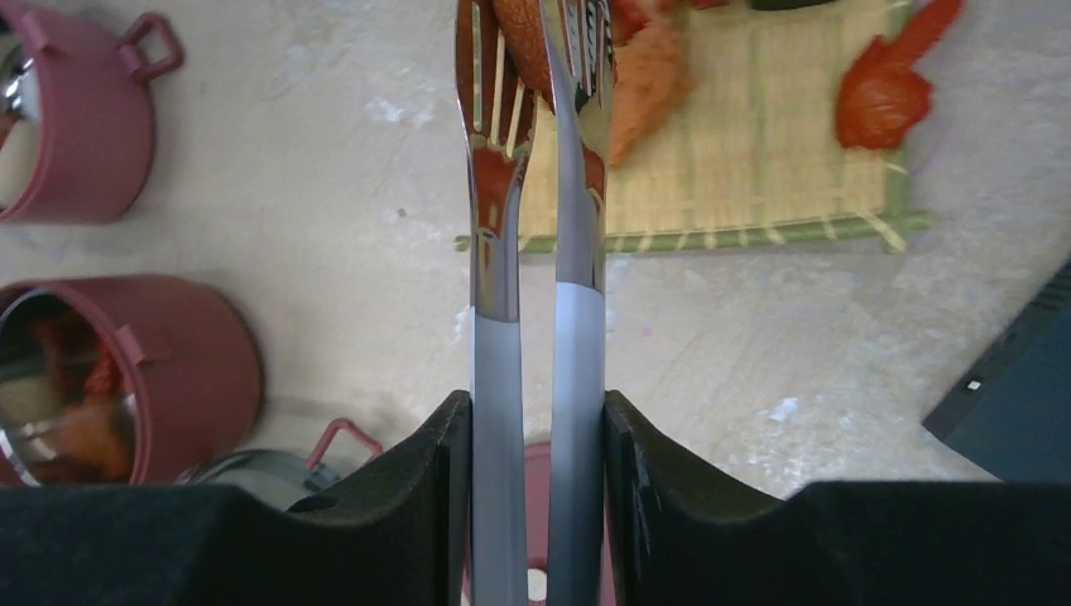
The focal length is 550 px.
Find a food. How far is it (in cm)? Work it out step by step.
Location: (883, 100)
Edges: (856, 59), (929, 82)
Size in pixels = √((929 − 856)² + (82 − 59)²) = 77 px
Real size ≈ 3.1 cm
Distance from the camera = focal length × real size / size in pixels = 550 × 3.1 / 77 = 22.1 cm
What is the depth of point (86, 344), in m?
0.365
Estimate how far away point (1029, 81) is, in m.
0.239
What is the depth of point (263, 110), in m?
0.351
